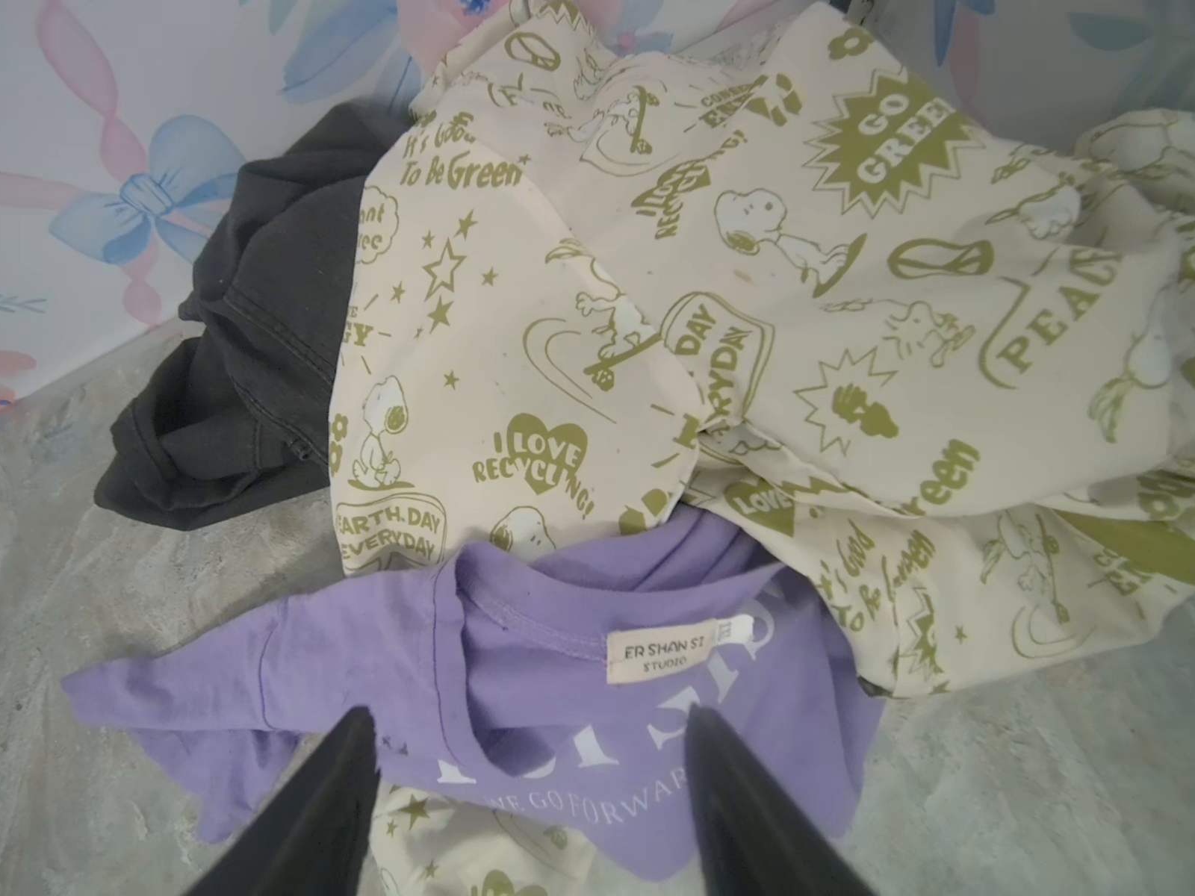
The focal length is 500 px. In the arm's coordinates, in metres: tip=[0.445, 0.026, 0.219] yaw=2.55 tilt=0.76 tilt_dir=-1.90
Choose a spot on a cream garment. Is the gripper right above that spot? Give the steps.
Cream garment: at (627, 256)
Going straight down, the gripper lands at: (583, 668)
Offset right in the image: about 0.023 m
Offset up in the image: about 0.140 m
Image right, in the arm's axes = (cos(yaw), sin(yaw)) = (cos(2.55), sin(2.55)) = (-0.830, 0.558)
Image up, in the arm's axes = (-sin(yaw), cos(yaw)) = (-0.558, -0.830)
Move = offset right * image right + offset up * image up = 0.023 * (-0.830, 0.558) + 0.140 * (-0.558, -0.830) = (-0.097, -0.103) m
Goal = tip + move = (0.445, 0.026) + (-0.097, -0.103) = (0.348, -0.077) m
Length of the move = sqrt((-0.097)^2 + (-0.103)^2) = 0.141 m
Lined up (within 0.02 m)? 0.141 >= 0.02, so no
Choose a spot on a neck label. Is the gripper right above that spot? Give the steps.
Neck label: at (659, 648)
Going straight down, the gripper lands at: (583, 668)
Offset right in the image: about 0.026 m
Offset up in the image: about 0.006 m
Image right, in the arm's axes = (cos(yaw), sin(yaw)) = (cos(2.55), sin(2.55)) = (-0.830, 0.558)
Image up, in the arm's axes = (-sin(yaw), cos(yaw)) = (-0.558, -0.830)
Move = offset right * image right + offset up * image up = 0.026 * (-0.830, 0.558) + 0.006 * (-0.558, -0.830) = (-0.025, 0.010) m
Goal = tip + move = (0.445, 0.026) + (-0.025, 0.010) = (0.420, 0.036) m
Length of the move = sqrt((-0.025)^2 + 0.010^2) = 0.027 m
Lined up (within 0.02 m)? 0.027 >= 0.02, so no
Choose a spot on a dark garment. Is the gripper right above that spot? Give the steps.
Dark garment: at (239, 349)
Going straight down, the gripper lands at: (583, 668)
Offset right in the image: about -0.186 m
Offset up in the image: about 0.145 m
Image right, in the arm's axes = (cos(yaw), sin(yaw)) = (cos(2.55), sin(2.55)) = (-0.830, 0.558)
Image up, in the arm's axes = (-sin(yaw), cos(yaw)) = (-0.558, -0.830)
Move = offset right * image right + offset up * image up = -0.186 * (-0.830, 0.558) + 0.145 * (-0.558, -0.830) = (0.073, -0.224) m
Goal = tip + move = (0.445, 0.026) + (0.073, -0.224) = (0.518, -0.198) m
Length of the move = sqrt(0.073^2 + (-0.224)^2) = 0.236 m
Lined up (within 0.02 m)? 0.236 >= 0.02, so no
